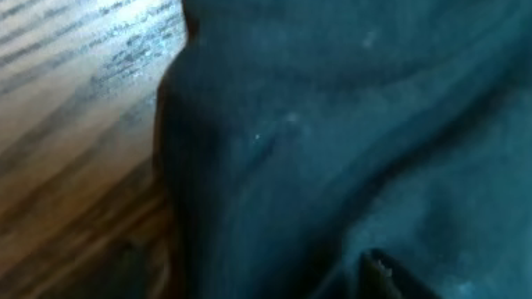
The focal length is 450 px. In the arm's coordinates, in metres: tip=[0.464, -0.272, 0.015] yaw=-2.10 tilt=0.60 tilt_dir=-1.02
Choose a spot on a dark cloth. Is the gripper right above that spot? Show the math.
Dark cloth: at (429, 89)
Going straight down, the gripper lands at: (234, 250)
Offset right in the picture ≈ 0.059 m
Offset up in the picture ≈ 0.042 m
Picture right, in the arm's axes = (cos(yaw), sin(yaw)) = (cos(-2.10), sin(-2.10)) = (-0.505, -0.863)
Picture up, in the arm's axes = (-sin(yaw), cos(yaw)) = (0.863, -0.505)
Move = offset right · picture right + offset up · picture up = 0.059 · (-0.505, -0.863) + 0.042 · (0.863, -0.505) = (0.006, -0.072) m
Target = tip + move = (0.464, -0.272) + (0.006, -0.072) = (0.470, -0.344) m
Distance to move = √(0.006² + (-0.072)²) = 0.072 m
Lined up (within 0.02 m)? 0.072 ≥ 0.02, so no
